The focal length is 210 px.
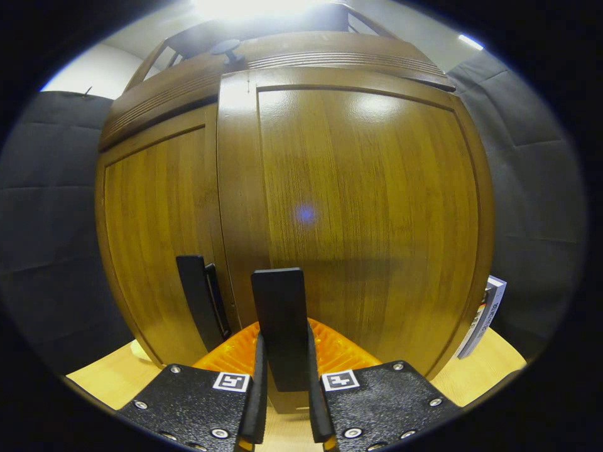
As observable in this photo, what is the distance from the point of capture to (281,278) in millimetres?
121

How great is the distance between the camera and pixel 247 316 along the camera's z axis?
16.3 cm

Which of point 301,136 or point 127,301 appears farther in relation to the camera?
point 127,301

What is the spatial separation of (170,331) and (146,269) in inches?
4.50

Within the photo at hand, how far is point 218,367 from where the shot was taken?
7.1 centimetres

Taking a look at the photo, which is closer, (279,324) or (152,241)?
(279,324)

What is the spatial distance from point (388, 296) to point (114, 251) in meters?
0.372

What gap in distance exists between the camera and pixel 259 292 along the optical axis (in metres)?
0.117

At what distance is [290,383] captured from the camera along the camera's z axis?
0.114 metres

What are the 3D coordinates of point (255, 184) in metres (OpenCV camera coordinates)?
(-0.036, -0.039, 0.158)

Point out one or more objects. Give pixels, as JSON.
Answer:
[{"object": "booklet", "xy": [483, 317]}, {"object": "table", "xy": [478, 376]}]

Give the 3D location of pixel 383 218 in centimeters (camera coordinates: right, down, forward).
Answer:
(7.4, -0.8, 17.2)

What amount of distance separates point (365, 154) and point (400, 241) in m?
0.096

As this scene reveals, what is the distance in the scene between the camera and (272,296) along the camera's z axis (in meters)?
0.119

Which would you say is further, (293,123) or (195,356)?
(195,356)

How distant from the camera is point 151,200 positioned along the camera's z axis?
191mm

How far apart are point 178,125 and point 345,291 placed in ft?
0.917

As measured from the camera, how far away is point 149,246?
7.75 inches
